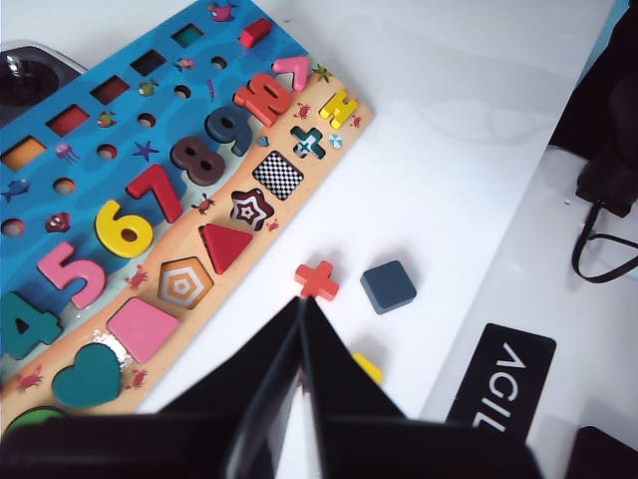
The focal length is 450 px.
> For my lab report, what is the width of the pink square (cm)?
4.1 cm
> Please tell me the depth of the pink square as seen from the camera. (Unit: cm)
33.4 cm
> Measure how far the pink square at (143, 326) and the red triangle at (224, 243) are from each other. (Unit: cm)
8.9 cm
